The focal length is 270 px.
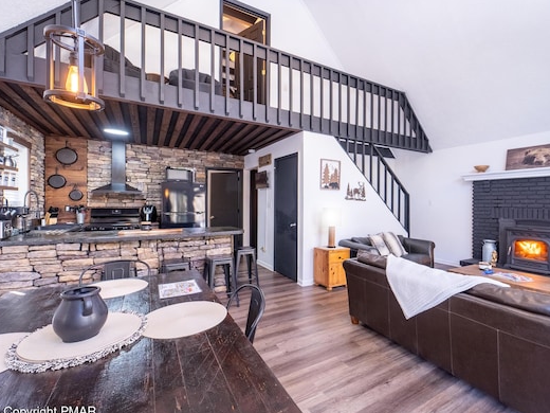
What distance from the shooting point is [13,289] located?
3.09 metres

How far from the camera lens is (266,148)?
5.81 meters

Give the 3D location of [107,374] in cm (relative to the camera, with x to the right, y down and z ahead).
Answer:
(-58, 59, 102)

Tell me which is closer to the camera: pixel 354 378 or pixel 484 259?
pixel 354 378

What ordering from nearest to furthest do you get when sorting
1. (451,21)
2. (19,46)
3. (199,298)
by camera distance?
(199,298) < (19,46) < (451,21)

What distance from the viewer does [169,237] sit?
141 inches

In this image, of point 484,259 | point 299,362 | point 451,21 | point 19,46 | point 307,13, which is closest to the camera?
point 299,362

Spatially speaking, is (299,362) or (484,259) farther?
(484,259)

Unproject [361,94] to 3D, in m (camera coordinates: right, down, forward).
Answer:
(1.95, -2.49, 5.89)

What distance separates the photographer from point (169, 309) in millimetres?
1582

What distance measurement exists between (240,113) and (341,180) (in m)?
2.12

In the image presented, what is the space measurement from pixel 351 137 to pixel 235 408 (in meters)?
4.75

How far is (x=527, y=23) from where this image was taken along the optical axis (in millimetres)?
3291

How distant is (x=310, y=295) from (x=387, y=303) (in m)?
1.62

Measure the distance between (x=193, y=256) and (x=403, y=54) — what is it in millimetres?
5022

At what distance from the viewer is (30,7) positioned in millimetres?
2797

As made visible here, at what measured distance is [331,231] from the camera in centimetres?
443

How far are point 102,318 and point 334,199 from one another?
158 inches

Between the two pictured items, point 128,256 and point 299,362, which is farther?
point 128,256

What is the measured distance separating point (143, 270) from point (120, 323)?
2.43 m

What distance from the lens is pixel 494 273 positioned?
3.27m

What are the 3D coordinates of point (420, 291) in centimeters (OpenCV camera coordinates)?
(117, 68, 207)

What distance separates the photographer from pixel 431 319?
2044mm
